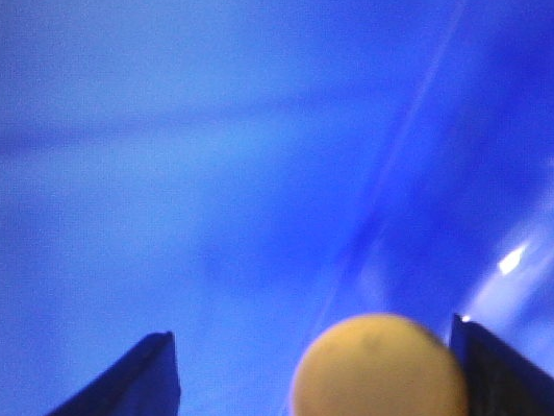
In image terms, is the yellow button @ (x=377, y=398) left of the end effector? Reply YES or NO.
NO
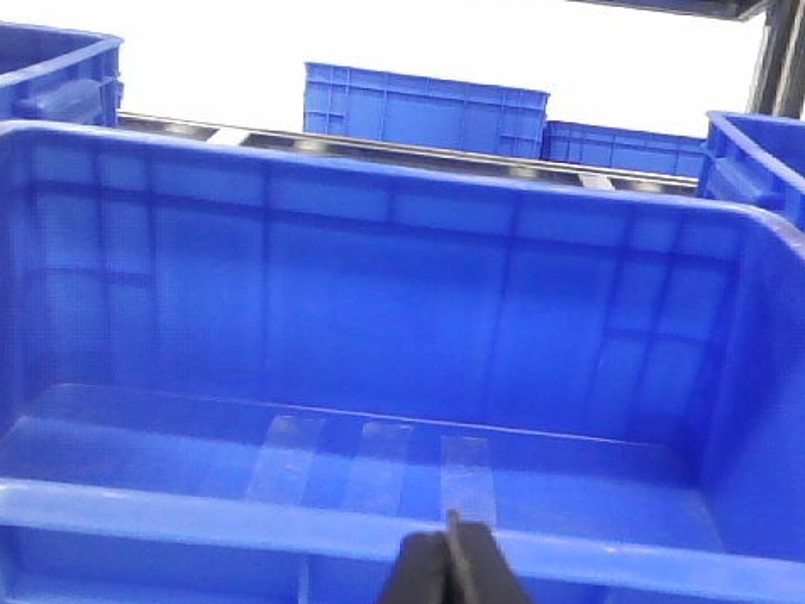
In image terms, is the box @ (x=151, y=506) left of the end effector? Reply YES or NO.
YES
